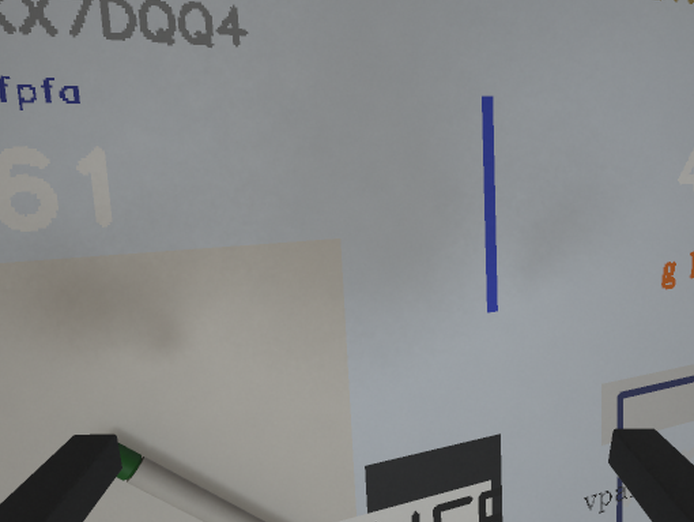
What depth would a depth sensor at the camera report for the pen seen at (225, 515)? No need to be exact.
14 centimeters from the camera.
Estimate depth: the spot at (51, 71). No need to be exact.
I'd say 12 centimeters.
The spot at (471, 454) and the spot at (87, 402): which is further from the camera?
The spot at (471, 454) is deeper.
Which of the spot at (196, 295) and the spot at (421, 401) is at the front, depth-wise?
The spot at (196, 295) is nearer the lens.
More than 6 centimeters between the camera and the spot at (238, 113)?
Yes
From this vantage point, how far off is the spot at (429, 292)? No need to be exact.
Somewhere near 15 centimeters.
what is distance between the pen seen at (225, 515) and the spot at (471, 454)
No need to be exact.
approx 9 centimeters
